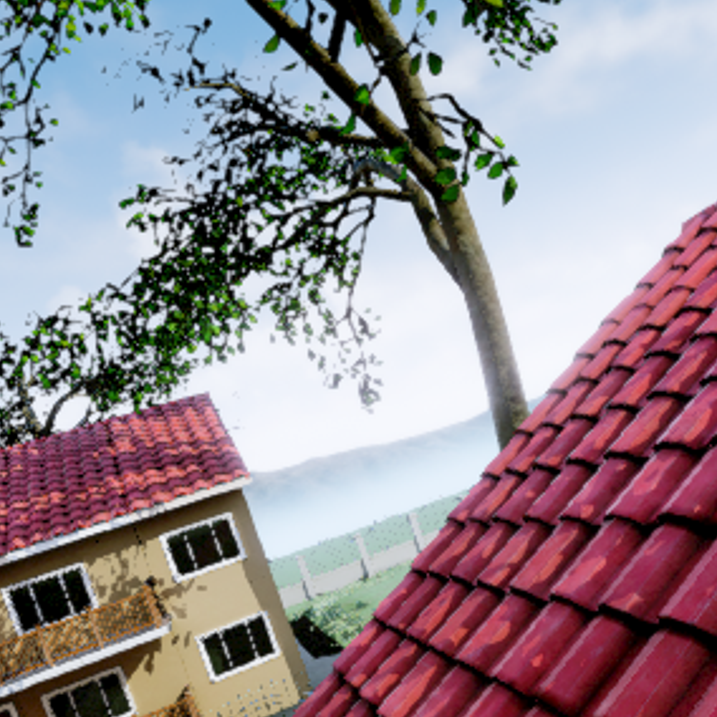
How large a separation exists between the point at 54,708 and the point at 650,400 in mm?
21843

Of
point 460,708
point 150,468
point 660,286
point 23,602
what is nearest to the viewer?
point 460,708

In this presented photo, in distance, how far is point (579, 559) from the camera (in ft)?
12.6

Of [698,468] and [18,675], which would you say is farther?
[18,675]

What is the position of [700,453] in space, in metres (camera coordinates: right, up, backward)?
(1.73, -0.48, -3.81)

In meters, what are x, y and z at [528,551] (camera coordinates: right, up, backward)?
(1.04, -1.19, -4.70)

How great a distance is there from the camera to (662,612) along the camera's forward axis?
2847 millimetres

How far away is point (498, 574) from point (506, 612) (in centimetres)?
53

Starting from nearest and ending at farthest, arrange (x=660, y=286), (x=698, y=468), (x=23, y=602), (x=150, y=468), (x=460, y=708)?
(x=698, y=468) < (x=460, y=708) < (x=660, y=286) < (x=23, y=602) < (x=150, y=468)

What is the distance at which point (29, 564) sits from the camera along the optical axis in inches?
894

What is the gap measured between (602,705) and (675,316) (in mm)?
3537

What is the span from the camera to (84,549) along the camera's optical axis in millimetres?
23034

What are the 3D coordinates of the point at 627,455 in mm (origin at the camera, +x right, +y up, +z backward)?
(1553, -567, -4421)

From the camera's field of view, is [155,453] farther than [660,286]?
Yes

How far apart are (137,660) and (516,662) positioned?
2138 cm

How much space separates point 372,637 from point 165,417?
22767mm

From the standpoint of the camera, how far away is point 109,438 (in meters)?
27.3

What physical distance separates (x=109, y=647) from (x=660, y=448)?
18.6 meters

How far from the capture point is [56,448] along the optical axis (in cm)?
2732

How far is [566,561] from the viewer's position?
13.6 feet

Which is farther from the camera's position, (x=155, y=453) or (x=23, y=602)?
(x=155, y=453)

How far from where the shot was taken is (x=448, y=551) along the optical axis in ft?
19.2

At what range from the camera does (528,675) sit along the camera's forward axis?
137 inches
